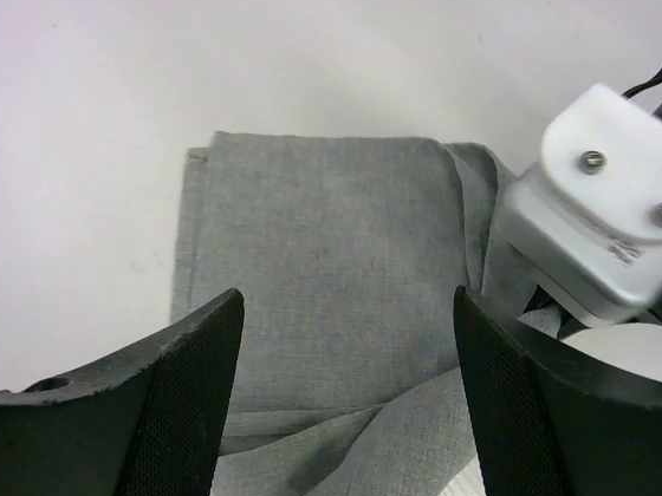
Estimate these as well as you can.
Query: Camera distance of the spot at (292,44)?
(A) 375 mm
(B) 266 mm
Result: A
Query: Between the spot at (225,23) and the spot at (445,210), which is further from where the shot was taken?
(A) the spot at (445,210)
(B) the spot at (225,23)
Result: B
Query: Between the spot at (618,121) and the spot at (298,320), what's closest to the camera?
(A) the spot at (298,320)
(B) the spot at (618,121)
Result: B
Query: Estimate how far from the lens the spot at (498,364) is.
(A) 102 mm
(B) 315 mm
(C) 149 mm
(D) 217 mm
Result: A
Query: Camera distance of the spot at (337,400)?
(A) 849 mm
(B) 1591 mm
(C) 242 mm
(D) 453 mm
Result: C
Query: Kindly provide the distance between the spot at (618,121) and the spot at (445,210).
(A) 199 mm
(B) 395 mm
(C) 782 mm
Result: A
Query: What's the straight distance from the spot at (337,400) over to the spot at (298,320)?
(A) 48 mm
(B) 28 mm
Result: A
